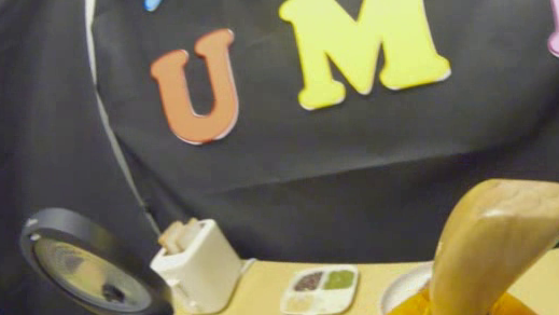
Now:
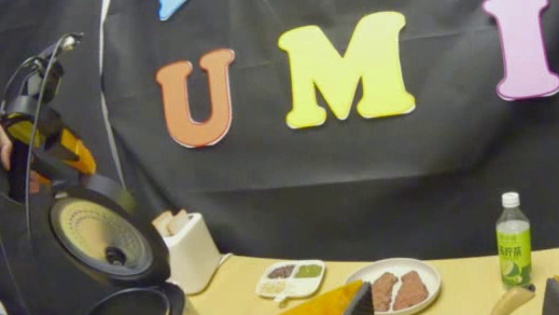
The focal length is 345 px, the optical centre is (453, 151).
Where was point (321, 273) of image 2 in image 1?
[354, 281]
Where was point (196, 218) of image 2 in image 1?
[209, 225]
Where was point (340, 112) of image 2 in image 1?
[362, 85]
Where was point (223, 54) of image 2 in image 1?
[220, 36]
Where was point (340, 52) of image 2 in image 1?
[353, 15]
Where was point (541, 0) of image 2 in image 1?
out of view
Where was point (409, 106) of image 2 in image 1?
[443, 71]
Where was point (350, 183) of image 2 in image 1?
[382, 169]
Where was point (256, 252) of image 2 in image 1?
[282, 256]
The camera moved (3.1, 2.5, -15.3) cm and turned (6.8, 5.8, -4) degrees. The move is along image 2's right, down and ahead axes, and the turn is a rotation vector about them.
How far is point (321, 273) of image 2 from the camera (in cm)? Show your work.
Match in image 1: (354, 281)
Lens distortion: too large to triangulate
Depth by eye ~ 72.6 cm
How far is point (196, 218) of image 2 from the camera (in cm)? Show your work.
Match in image 1: (209, 225)
Lens distortion: too large to triangulate
Depth by eye ~ 71.7 cm
